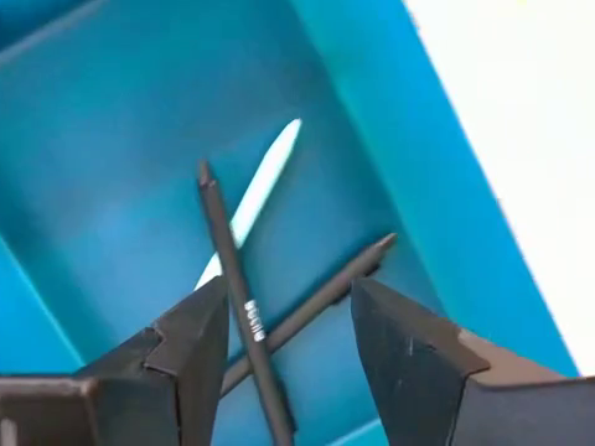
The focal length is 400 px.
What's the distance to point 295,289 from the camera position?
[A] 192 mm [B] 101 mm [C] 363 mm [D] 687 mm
A
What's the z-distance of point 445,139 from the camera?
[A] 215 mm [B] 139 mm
B
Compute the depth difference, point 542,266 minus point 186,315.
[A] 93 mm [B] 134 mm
B
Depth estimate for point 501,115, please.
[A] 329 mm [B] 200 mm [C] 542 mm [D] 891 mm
B
